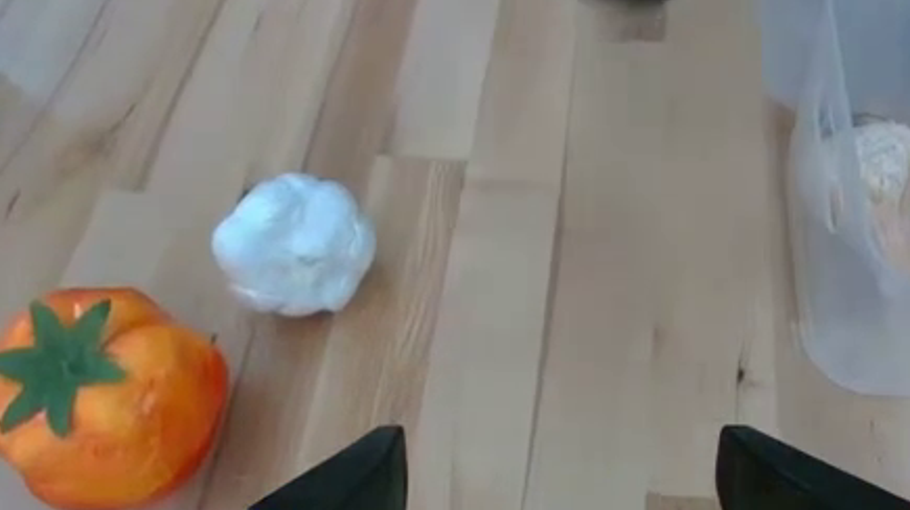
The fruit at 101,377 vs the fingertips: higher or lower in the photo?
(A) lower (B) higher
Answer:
(B) higher
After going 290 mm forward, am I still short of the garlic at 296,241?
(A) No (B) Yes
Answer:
(A) No
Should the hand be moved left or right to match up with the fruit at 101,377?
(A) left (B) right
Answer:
(A) left
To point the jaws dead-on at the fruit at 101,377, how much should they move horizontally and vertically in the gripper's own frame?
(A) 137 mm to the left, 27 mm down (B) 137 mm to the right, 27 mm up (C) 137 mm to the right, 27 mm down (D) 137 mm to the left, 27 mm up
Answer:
(A) 137 mm to the left, 27 mm down
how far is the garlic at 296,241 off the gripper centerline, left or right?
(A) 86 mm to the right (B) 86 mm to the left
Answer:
(B) 86 mm to the left
